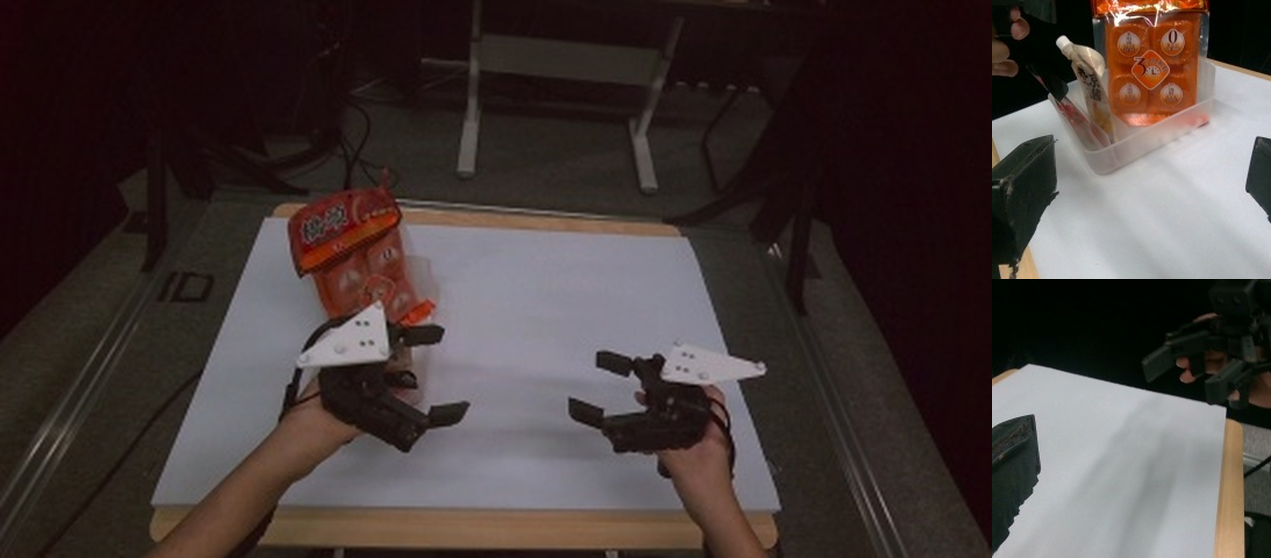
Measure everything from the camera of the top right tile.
depth from camera for the spot at pixel x=1264, y=238
Give it in metres. Leave out the unit.
0.249
So how far away from us is the slim spouted pouch @ x=1091, y=87 in this picture? Give it in metres. Leave out the unit.
0.327
Can you estimate how far the slim spouted pouch @ x=1091, y=87 is from the spot at pixel x=1219, y=97? Give it in metres. Leave out the unit.
0.264
Please give distance of the spot at pixel x=1159, y=34 from the spot at pixel x=1140, y=207. Give it in metres. Leave out the unit.
0.255
Which is closer: the spot at pixel x=1196, y=50, the spot at pixel x=1140, y=207?
spot at pixel x=1140, y=207
distance camera the spot at pixel x=1159, y=34
Give it in metres. Leave out the unit.
0.382
Compared with the spot at pixel x=1225, y=120, is the spot at pixel x=1263, y=37 farther from the camera? Answer yes or no.
yes
What is the depth value of the spot at pixel x=1219, y=97? Give it in metres. Leave out the unit.
0.477
